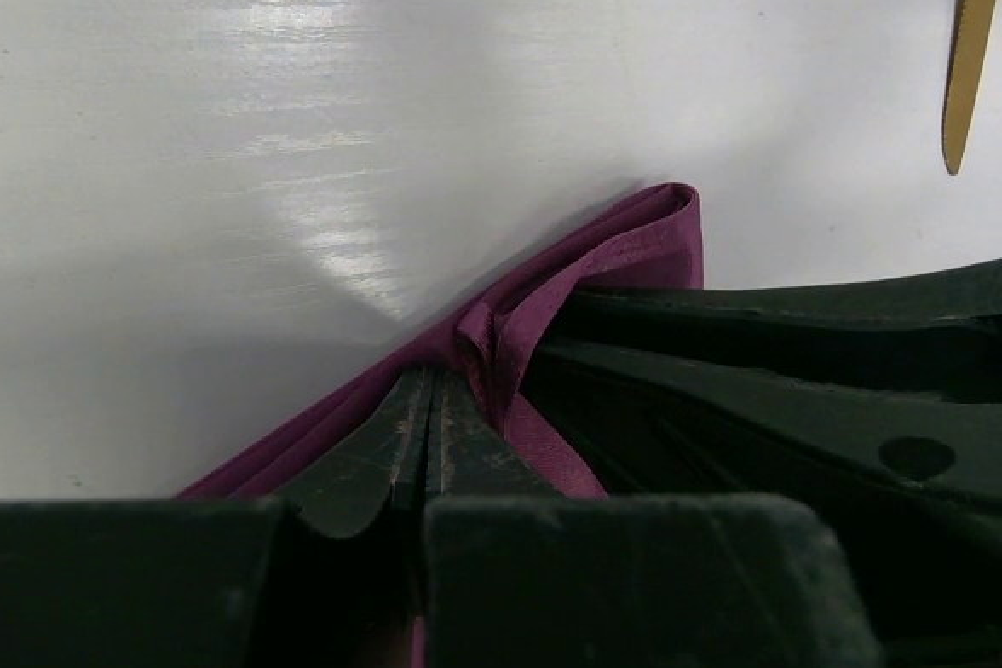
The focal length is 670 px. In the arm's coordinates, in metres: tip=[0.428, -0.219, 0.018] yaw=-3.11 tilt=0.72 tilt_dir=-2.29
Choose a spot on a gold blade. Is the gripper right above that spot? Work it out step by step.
Gold blade: at (977, 31)
Spot straight below the gripper: (426, 371)
Offset right in the image ≈ 0.204 m
Offset up in the image ≈ 0.071 m
Image right, in the arm's axes = (cos(yaw), sin(yaw)) = (cos(-3.11), sin(-3.11)) = (-1.000, -0.032)
Image up, in the arm's axes = (-sin(yaw), cos(yaw)) = (0.032, -1.000)
Move = offset right × image right + offset up × image up = 0.204 × (-1.000, -0.032) + 0.071 × (0.032, -1.000) = (-0.202, -0.078) m
Goal = tip + move = (0.428, -0.219) + (-0.202, -0.078) = (0.226, -0.297) m
Distance to move = √((-0.202)² + (-0.078)²) = 0.217 m
Lined up (within 0.02 m)? 0.217 ≥ 0.02, so no
